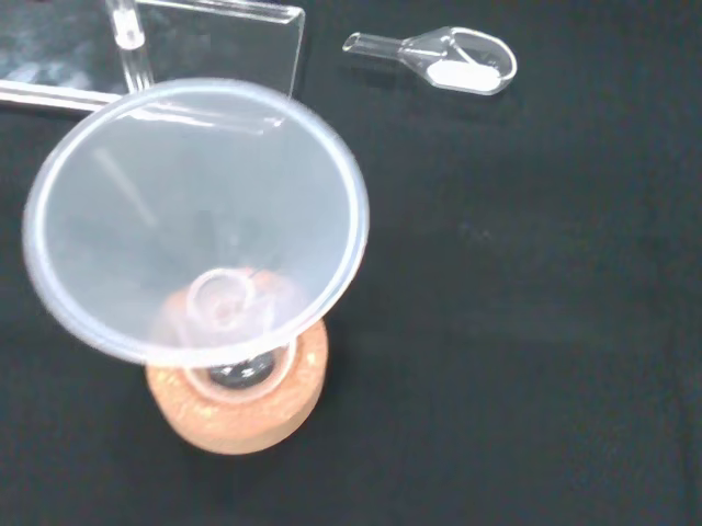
Seen from the camera, which is farther off, the point at (302, 398) or the point at (614, 178)? Reply in plain English.
Answer:
That would be the point at (614, 178).
Estimate the distance between the camera and the point at (357, 446). (in inches) Reply in plain English.
Answer:
The point at (357, 446) sits about 12.3 inches away.
The point at (479, 90) — depth in inches? Reply in plain English.
Answer:
16.5 inches.
Range to the point at (15, 138) in inches? Reply in plain English.
Answer:
It's about 14.9 inches away.
If I'm looking through this camera, how far away is the point at (46, 68) in inches? Reply in plain English.
Answer:
Somewhere near 15.8 inches.
What is the distance between the camera and the point at (412, 80) in inches? Reply in plain English.
Answer:
Its depth is about 16.6 inches.
